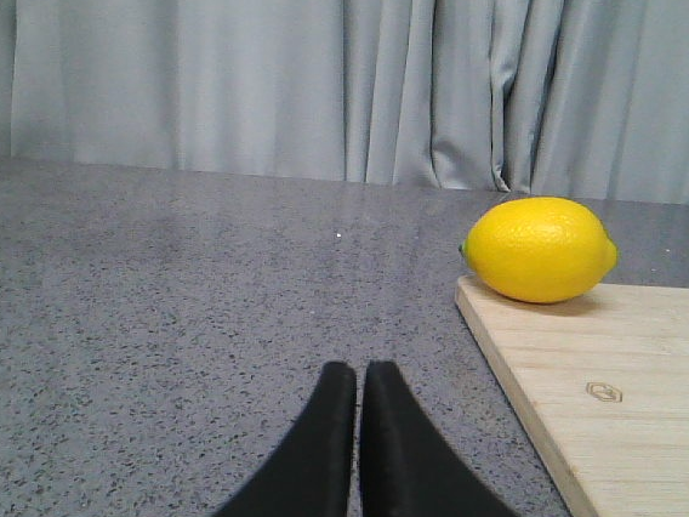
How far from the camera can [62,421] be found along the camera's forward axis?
10.58 inches

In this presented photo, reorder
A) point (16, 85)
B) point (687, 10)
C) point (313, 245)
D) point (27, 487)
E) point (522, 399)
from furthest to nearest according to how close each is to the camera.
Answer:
point (687, 10) > point (16, 85) > point (313, 245) > point (522, 399) > point (27, 487)

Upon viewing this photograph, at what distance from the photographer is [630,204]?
2.380ft

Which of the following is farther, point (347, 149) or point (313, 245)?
point (347, 149)

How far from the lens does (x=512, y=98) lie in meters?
0.680

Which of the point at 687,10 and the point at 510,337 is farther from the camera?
the point at 687,10

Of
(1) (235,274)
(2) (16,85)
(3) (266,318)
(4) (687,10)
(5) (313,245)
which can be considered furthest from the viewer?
(4) (687,10)

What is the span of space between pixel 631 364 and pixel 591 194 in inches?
19.33

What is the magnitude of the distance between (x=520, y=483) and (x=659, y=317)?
182 mm

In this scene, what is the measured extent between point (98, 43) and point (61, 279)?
34.1 cm

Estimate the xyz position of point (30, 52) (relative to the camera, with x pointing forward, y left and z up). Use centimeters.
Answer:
(62.4, 32.3, 21.2)

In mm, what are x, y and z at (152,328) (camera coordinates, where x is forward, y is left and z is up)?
(348, 110, -40)

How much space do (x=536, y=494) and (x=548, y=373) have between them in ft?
0.224

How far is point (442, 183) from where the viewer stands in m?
0.724

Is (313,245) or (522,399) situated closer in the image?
(522,399)

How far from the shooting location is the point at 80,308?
0.363 metres

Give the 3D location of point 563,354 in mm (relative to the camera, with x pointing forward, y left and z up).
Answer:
(317, -116, -51)

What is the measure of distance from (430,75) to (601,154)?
0.249 metres

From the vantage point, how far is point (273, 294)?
40.4cm

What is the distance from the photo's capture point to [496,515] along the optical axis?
0.229 ft

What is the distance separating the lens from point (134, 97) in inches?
25.91

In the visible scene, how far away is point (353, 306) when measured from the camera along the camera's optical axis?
396 millimetres

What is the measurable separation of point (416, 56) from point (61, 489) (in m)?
0.550
